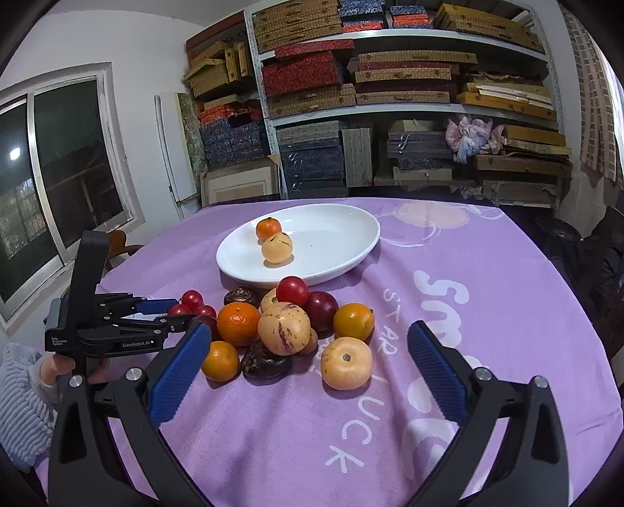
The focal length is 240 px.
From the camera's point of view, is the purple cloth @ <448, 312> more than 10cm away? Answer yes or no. Yes
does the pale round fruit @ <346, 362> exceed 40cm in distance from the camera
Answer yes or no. No
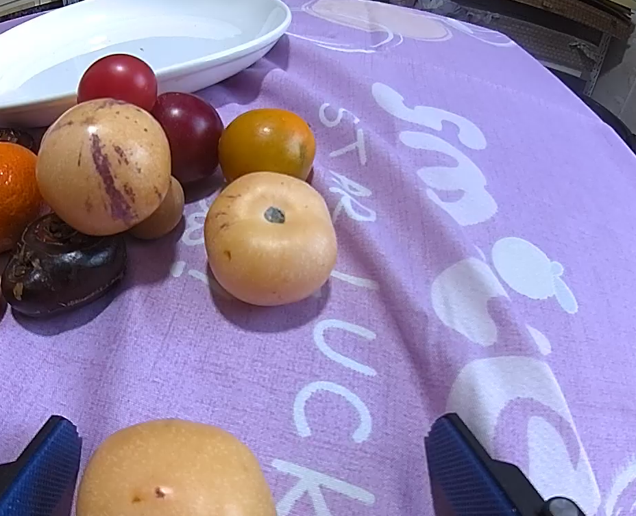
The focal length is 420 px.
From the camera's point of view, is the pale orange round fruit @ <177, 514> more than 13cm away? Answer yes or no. No
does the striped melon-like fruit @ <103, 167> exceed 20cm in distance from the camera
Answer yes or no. No
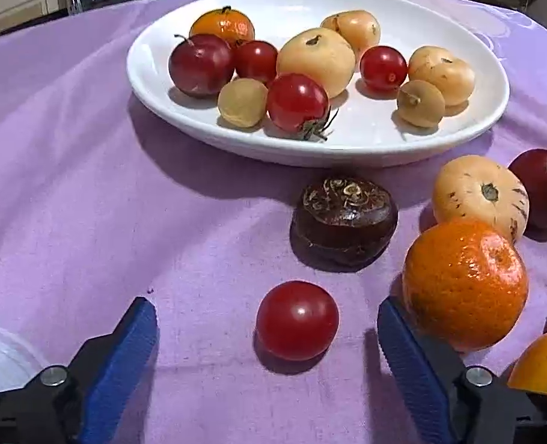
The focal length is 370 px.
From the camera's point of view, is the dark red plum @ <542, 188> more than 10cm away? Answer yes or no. Yes
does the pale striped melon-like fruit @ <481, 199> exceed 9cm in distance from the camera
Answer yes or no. Yes
